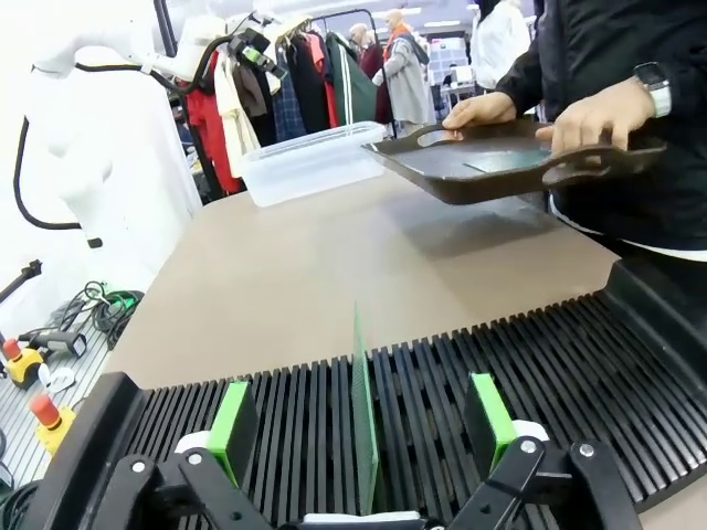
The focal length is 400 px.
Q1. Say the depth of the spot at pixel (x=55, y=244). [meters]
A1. 1.31 meters

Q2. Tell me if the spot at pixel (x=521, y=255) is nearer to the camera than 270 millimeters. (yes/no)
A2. no

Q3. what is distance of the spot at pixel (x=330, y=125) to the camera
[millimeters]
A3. 1899 millimeters

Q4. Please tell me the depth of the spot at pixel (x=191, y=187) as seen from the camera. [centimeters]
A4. 232 centimeters

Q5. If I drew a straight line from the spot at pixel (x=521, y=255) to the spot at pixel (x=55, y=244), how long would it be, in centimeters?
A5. 168 centimeters

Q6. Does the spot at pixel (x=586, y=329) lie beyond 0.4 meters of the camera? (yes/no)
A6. no

